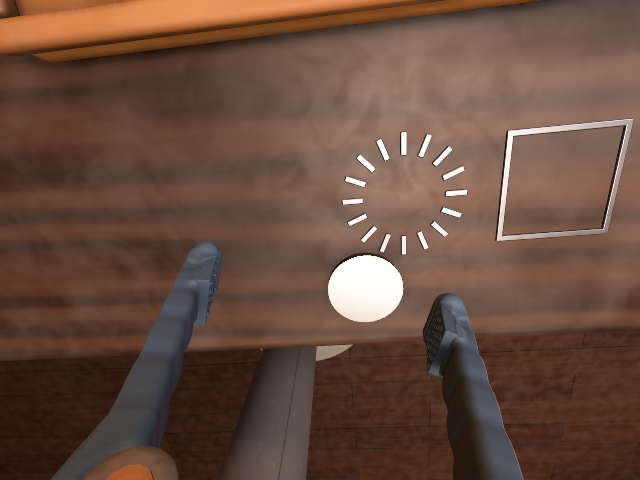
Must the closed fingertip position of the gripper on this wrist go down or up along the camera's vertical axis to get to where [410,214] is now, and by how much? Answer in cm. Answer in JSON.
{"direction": "up", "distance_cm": 5.1}

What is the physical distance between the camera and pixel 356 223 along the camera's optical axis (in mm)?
244

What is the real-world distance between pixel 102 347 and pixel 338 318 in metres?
0.25

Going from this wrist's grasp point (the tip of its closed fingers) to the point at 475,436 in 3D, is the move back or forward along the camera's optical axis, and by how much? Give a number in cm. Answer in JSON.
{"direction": "back", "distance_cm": 8.7}

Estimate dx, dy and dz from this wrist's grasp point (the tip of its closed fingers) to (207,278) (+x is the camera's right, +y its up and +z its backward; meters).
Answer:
(-0.055, 0.012, 0.040)

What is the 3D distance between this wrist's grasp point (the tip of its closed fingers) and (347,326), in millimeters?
119

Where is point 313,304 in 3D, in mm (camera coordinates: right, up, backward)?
(-6, -61, -272)

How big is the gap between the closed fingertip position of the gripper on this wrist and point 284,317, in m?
0.12

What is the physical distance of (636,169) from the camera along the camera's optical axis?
222 mm

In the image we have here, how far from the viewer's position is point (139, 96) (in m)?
0.22

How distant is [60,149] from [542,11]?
1.216 ft

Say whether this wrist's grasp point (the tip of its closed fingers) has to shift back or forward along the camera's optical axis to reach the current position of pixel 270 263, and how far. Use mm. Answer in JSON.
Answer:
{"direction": "forward", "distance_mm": 87}

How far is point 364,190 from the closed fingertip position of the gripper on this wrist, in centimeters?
9.9

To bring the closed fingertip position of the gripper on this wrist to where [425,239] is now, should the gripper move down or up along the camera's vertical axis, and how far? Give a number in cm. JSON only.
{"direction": "up", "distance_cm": 3.0}

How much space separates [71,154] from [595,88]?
402 mm

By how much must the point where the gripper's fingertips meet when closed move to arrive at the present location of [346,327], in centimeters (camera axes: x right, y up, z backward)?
(2.2, -5.4, -10.5)

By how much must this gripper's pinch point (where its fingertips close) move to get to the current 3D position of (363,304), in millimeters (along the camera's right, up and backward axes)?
(36, -28, -87)

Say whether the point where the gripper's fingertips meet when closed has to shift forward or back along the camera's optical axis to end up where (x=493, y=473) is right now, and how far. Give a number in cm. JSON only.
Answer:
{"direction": "back", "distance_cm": 9.8}

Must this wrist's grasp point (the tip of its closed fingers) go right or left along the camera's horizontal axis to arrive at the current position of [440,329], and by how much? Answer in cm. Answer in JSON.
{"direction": "right", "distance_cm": 5.6}

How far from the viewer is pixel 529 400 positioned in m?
1.22
